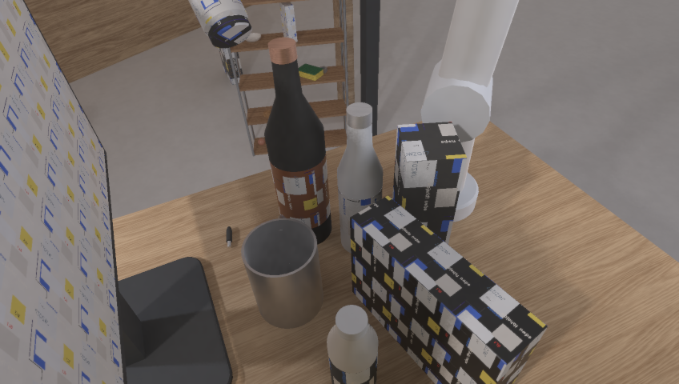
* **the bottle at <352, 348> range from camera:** 39 centimeters.
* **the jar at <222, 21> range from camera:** 54 centimeters.
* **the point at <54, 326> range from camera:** 28 centimeters.
